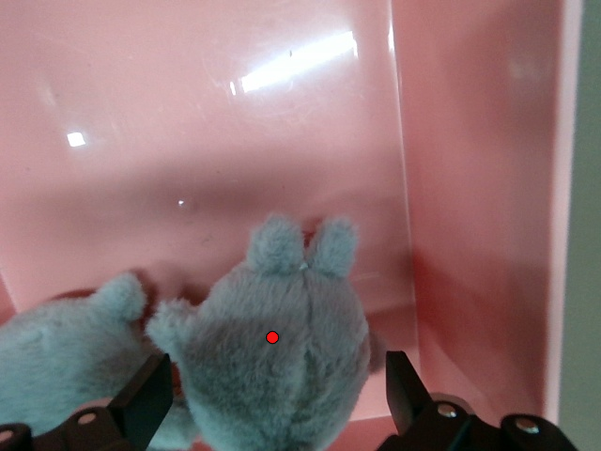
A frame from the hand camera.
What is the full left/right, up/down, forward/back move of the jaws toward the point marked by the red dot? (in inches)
left by 0.0 in; up by 0.8 in; back by 1.0 in

